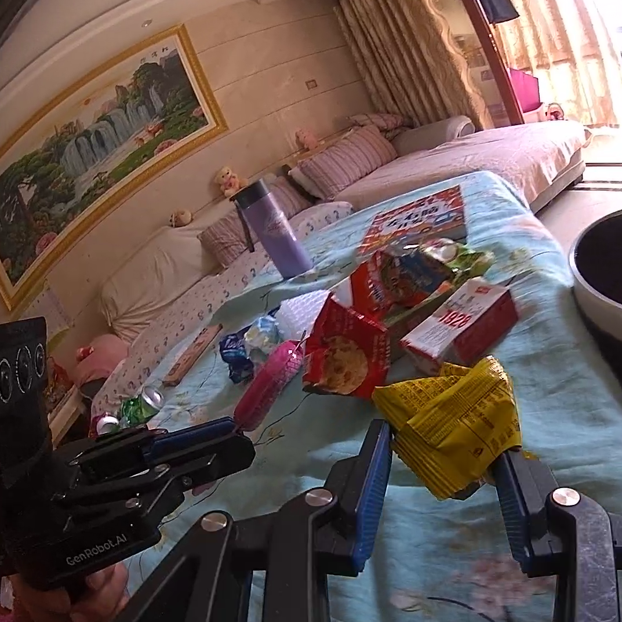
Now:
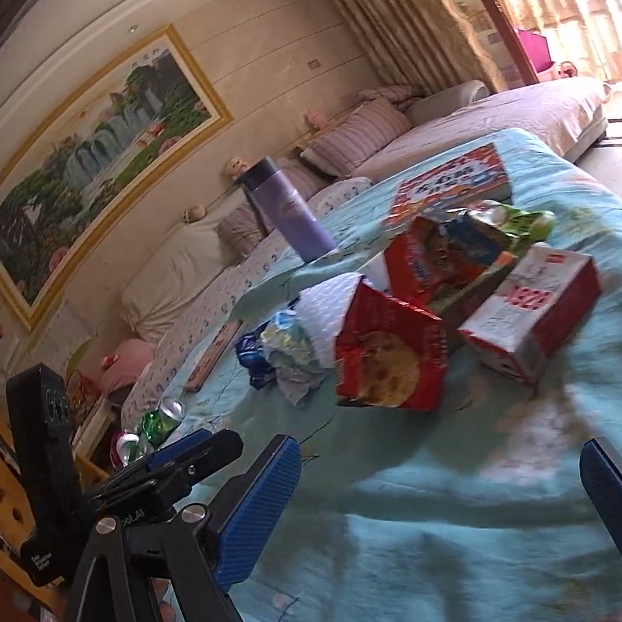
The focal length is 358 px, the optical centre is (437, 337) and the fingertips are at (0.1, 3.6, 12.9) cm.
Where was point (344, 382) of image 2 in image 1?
[309, 372]
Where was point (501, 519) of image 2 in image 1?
[417, 479]
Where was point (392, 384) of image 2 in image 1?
[345, 377]
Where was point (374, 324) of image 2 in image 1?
[337, 331]
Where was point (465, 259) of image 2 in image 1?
[413, 287]
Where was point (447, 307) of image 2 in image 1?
[395, 323]
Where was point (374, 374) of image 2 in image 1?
[333, 368]
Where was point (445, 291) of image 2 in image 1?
[395, 311]
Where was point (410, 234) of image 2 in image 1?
[371, 263]
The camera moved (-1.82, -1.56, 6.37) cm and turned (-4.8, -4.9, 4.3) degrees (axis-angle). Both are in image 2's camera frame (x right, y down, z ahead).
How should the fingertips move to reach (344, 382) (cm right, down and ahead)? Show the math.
Same point in image 1: (309, 372)
Lens distortion: small
With the camera's turn undone = (309, 372) rotated by (4.8, 4.9, -4.3) degrees = (345, 349)
Shift in y = 349 - 382 = -33 px
Pixels from centre = 349 - 337 = 12 px
Depth = (focal length × move down - pixels from centre × move ahead) / shift = (358 × (-1.56) - 12 × 6.37) / (-33) = (-558.48 - 76.44) / (-33) = -634.92 / (-33) = 19.2 cm
Right of the camera = (x - centre x) × depth / focal length = (344 - 437) × 19.2 / 358 = -5.0 cm
Down from the camera = (y - centre y) × depth / focal length = (382 - 337) × 19.2 / 358 = 2.4 cm
From the fingertips = (right, down, depth) - fingertips = (-5.0, 2.4, 19.2) - (0.1, 3.6, 12.9) = (-5.1, -1.2, 6.3) cm
Would closing now pinch that exact spot? no
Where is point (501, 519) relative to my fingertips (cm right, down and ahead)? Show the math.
Same point in image 1: (417, 479)
Lens distortion: too large to triangulate
Depth by eye ≈ 15.0 cm
Right of the camera ≈ 3.0 cm
Down from the camera ≈ 8.5 cm
From the fingertips = (right, down, depth) - fingertips = (3.0, 8.5, 15.0) - (0.1, 3.6, 12.9) = (2.9, 4.9, 2.1) cm
Would closing now pinch that exact spot? no
